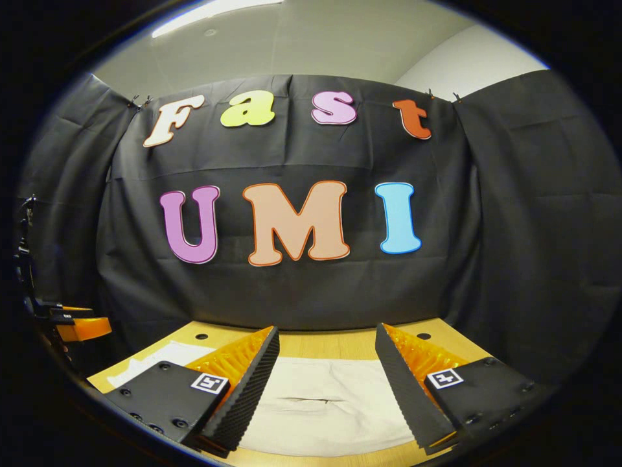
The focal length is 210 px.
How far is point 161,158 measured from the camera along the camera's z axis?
2.361 ft

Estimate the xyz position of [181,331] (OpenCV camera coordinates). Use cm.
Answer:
(-54.6, 45.2, 65.5)

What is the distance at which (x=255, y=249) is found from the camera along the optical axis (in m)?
0.76

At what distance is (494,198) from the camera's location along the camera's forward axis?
2.255 ft

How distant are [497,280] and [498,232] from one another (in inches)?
9.85

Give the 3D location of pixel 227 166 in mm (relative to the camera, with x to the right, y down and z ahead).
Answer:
(-341, -309, 766)

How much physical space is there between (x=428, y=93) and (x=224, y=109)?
1271mm

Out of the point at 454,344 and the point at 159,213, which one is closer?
the point at 454,344

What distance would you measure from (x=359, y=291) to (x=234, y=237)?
531 mm

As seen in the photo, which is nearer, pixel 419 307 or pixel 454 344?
pixel 454 344

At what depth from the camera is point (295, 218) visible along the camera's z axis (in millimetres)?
759

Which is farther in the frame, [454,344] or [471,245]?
[471,245]

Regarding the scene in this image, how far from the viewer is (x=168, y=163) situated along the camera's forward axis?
0.72 meters

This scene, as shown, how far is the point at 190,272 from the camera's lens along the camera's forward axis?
28.89 inches

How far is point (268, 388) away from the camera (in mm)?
399

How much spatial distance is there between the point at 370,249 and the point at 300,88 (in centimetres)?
99.0

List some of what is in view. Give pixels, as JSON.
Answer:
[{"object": "trousers", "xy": [323, 405]}]

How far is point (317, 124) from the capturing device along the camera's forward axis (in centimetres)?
80.7
